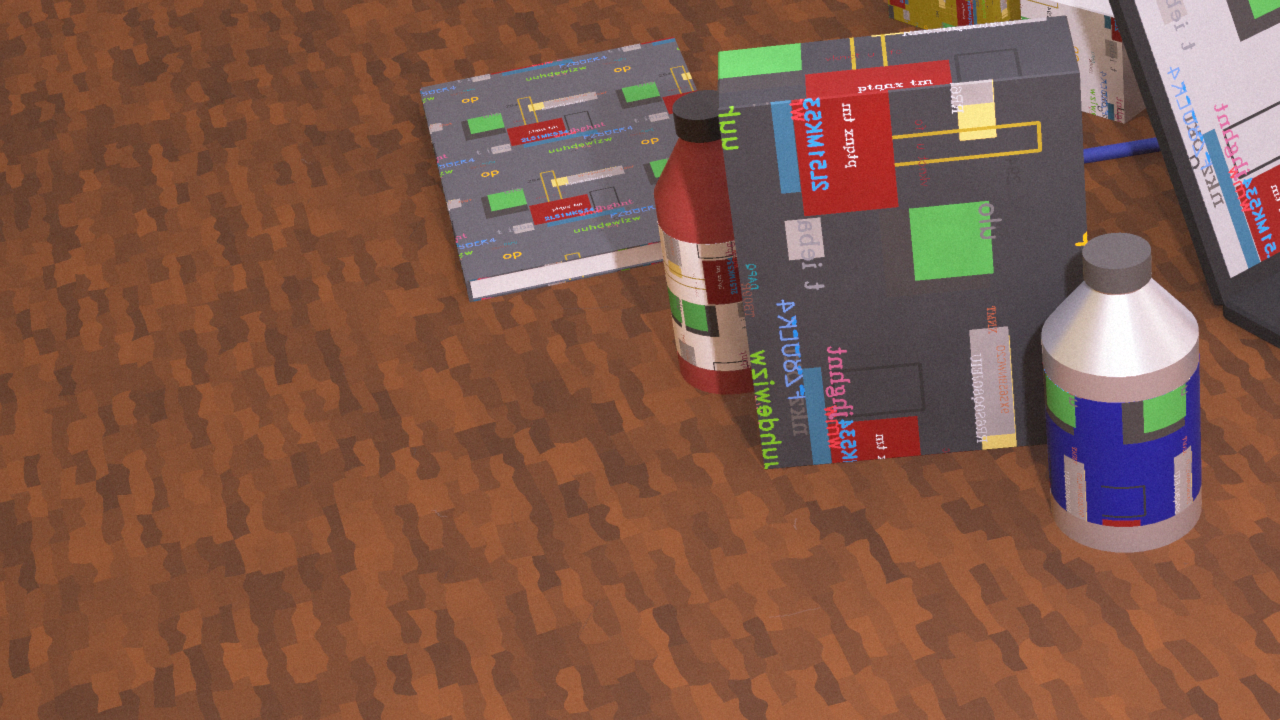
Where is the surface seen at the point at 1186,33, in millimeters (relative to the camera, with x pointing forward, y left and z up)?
(1356, -277, 166)

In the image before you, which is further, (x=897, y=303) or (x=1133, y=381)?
(x=897, y=303)

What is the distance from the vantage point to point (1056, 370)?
1196mm

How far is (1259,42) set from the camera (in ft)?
4.517

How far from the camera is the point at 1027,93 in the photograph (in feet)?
3.932

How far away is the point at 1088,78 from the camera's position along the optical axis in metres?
1.554

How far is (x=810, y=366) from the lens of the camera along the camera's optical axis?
50.57 inches

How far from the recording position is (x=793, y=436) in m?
1.308

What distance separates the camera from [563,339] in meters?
1.442

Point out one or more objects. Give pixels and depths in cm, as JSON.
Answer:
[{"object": "box", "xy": [903, 234], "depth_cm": 124.2}, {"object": "bottle", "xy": [1122, 404], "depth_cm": 118.4}]

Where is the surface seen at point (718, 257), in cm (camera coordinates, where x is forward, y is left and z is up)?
(133.1, -3.9, 5.1)

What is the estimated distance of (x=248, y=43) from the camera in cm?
179.3

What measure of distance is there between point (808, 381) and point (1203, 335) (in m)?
0.222

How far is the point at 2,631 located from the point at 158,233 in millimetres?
367

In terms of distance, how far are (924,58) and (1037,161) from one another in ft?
0.229

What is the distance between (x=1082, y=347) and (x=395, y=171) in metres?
0.567

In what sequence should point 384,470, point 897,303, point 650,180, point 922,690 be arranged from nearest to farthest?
point 922,690 < point 897,303 < point 384,470 < point 650,180

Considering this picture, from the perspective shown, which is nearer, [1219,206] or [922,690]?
[922,690]
